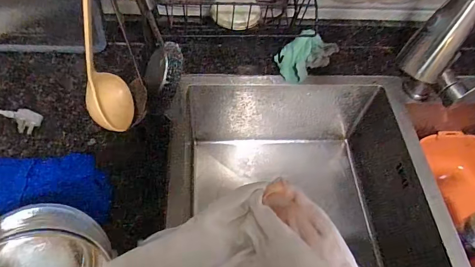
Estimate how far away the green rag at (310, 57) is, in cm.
67.2
